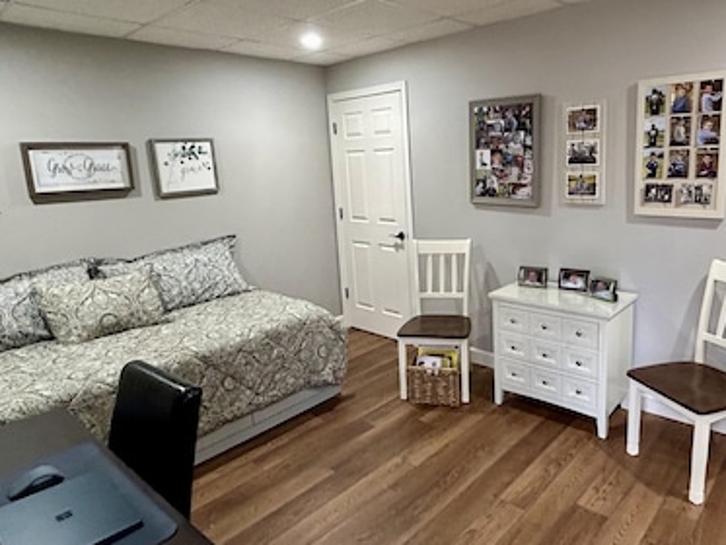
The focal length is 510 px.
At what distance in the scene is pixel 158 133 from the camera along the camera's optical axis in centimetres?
362

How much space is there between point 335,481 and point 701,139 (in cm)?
244

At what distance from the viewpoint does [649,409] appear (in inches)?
111

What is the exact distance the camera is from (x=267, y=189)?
164 inches

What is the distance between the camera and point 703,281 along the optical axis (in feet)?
7.99

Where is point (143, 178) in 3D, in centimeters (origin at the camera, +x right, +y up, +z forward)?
(-141, 63, 360)

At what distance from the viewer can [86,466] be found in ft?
4.69

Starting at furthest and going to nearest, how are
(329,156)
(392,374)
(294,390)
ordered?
(329,156), (392,374), (294,390)

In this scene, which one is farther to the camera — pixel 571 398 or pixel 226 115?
pixel 226 115

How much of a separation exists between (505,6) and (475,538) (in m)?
2.64

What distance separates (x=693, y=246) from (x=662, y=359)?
0.66 metres

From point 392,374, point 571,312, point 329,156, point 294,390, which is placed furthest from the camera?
point 329,156

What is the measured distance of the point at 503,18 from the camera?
2950mm

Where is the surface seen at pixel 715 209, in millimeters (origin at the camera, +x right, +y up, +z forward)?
(1743, 313, 2310)

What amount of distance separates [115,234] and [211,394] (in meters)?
1.41

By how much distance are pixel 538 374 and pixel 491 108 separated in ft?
5.51

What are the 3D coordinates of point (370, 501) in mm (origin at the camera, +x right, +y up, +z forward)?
(55, -1014, 2366)

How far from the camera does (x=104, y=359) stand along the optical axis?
2.74 metres

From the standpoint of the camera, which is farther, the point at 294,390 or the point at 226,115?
the point at 226,115

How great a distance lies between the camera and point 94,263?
343cm

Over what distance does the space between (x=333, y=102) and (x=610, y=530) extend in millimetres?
3584

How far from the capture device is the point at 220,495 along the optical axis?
255 cm

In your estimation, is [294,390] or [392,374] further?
[392,374]
